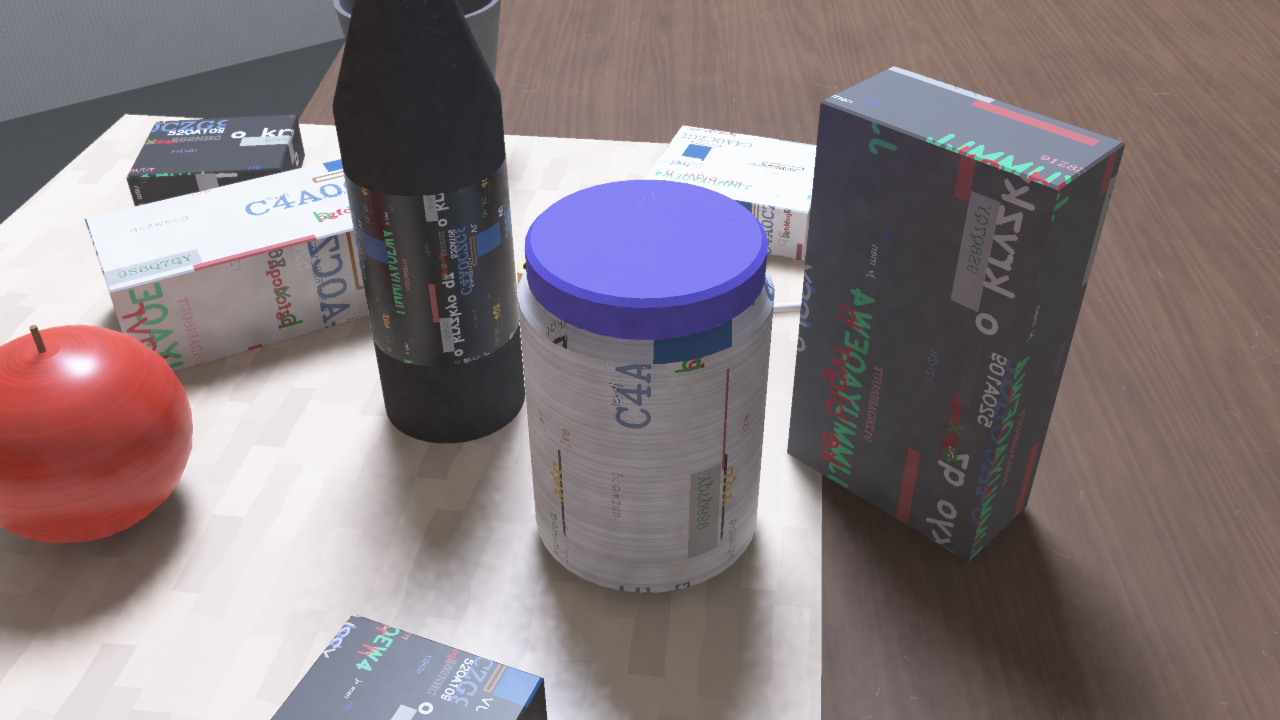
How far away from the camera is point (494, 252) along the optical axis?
434 mm

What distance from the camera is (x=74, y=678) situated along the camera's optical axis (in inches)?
14.96

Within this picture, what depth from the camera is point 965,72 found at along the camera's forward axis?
777 mm

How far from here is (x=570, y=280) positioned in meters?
0.341

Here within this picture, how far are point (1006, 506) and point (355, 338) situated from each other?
0.295m

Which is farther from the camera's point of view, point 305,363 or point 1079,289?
point 305,363

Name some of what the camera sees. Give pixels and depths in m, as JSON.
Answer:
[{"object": "box", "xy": [941, 298], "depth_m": 0.375}]

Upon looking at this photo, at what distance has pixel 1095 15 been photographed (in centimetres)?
86.1

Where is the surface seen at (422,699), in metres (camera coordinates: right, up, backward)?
(-0.064, -0.099, -0.337)

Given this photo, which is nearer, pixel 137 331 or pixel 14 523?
pixel 14 523

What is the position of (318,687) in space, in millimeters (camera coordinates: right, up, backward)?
(-95, -97, -341)

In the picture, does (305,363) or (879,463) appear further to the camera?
(305,363)

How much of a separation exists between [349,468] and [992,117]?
27.6cm

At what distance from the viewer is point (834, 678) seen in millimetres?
379

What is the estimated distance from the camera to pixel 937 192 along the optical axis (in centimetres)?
35.8

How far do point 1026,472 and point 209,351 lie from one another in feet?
1.149

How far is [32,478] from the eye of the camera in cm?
38.5

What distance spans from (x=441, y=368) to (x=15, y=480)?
15.1 centimetres
